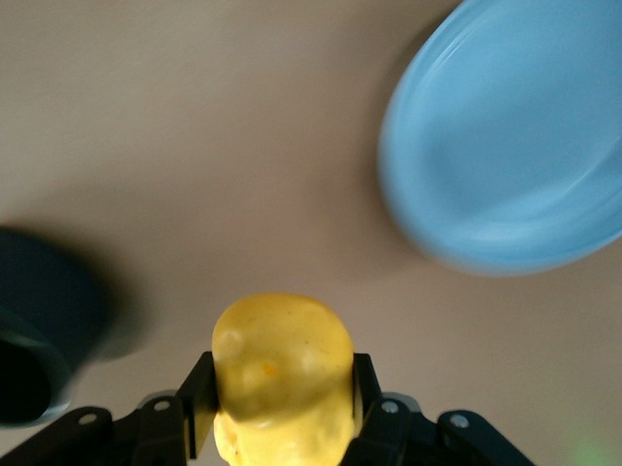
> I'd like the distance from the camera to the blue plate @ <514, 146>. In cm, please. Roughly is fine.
Around 25 centimeters
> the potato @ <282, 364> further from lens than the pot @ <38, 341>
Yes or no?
No
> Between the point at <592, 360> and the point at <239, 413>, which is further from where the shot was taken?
The point at <592, 360>
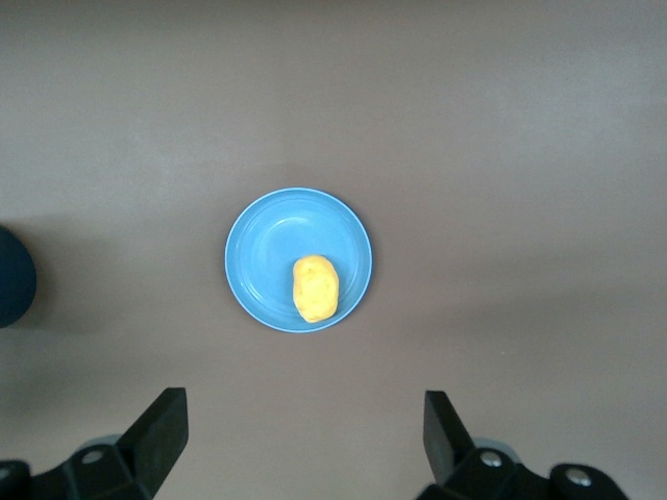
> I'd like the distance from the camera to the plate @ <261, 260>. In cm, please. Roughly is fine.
Around 56 centimeters
